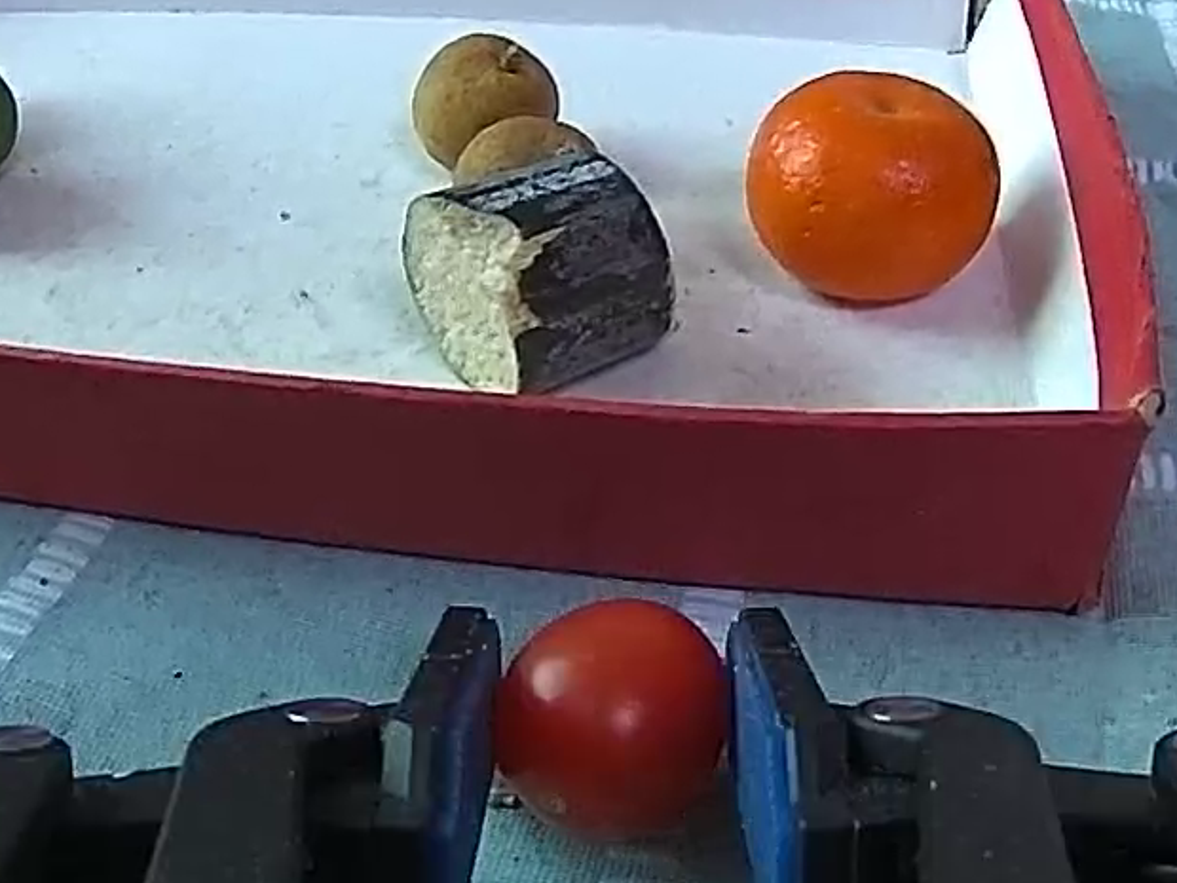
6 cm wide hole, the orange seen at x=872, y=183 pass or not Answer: yes
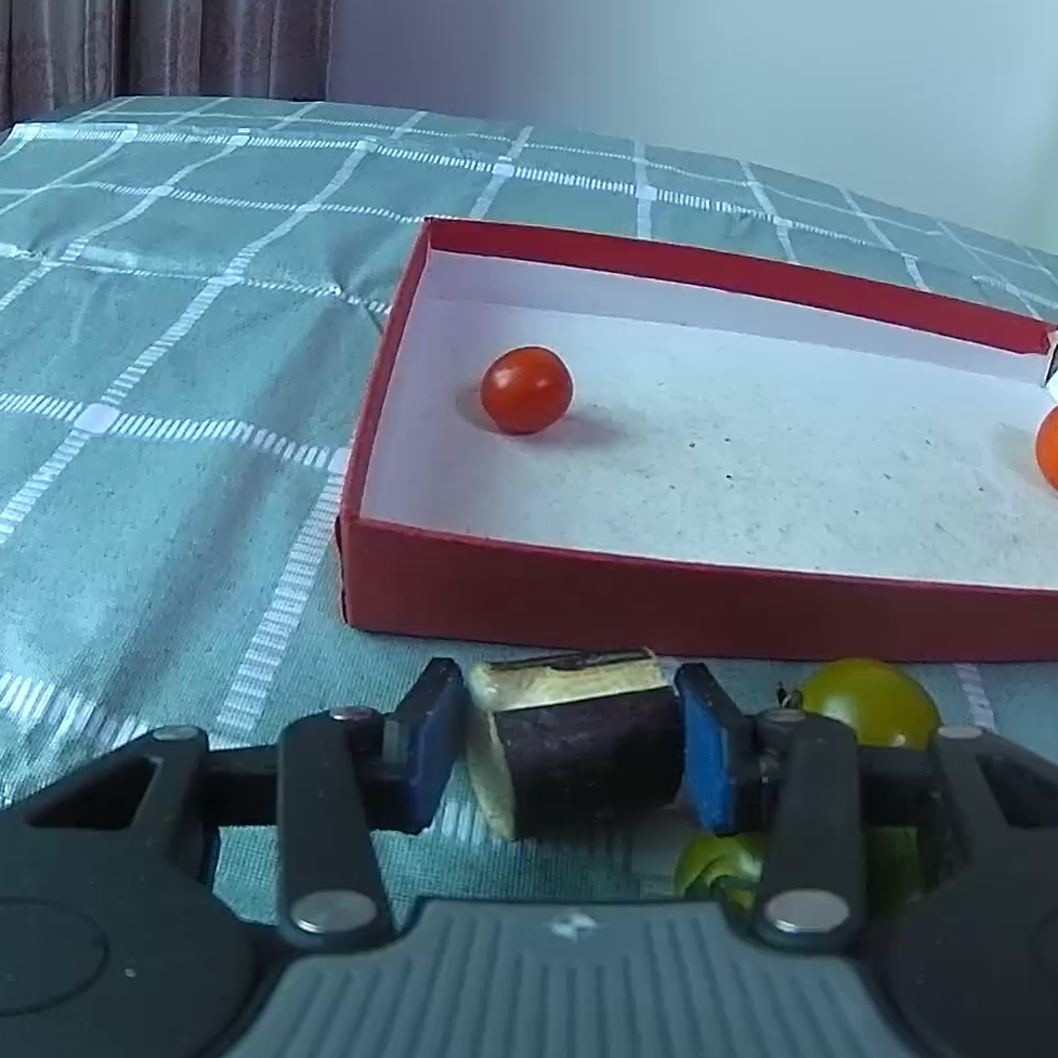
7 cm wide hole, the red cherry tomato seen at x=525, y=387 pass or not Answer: yes
